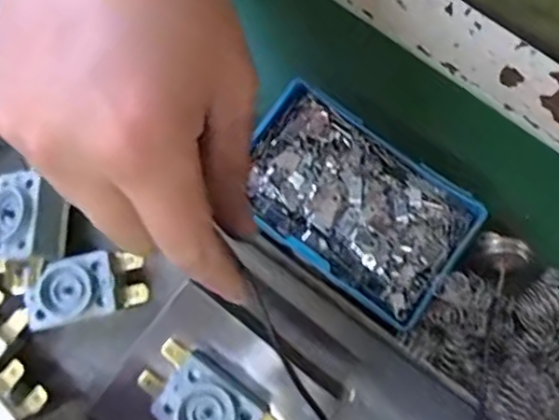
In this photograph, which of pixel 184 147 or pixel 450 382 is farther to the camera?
pixel 450 382

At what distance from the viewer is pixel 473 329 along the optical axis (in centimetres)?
27.4

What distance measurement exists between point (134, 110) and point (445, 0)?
21.2 centimetres

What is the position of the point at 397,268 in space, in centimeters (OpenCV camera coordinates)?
(5.8, 2.8, 29.2)

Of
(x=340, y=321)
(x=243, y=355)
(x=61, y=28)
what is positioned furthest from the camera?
(x=340, y=321)

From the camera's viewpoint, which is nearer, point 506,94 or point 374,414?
point 374,414

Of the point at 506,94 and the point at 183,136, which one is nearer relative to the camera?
the point at 183,136

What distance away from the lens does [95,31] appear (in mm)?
169

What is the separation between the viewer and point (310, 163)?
0.991 feet

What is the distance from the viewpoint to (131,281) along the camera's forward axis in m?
0.281

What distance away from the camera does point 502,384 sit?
26.8 centimetres

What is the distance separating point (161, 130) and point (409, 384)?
0.167 m

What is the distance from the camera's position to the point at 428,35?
30.9 centimetres

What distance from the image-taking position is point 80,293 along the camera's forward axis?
0.891 feet

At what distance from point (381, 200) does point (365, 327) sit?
0.063 metres

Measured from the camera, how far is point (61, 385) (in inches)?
11.42

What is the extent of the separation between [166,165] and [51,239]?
128mm

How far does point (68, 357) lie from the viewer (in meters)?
0.291

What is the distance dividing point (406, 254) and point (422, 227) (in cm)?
1.6

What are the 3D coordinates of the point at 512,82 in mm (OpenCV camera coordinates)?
(124, -67, 301)

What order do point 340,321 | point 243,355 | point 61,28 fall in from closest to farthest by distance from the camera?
point 61,28 < point 243,355 < point 340,321

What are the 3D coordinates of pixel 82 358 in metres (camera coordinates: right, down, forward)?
(-0.088, 0.066, 0.291)
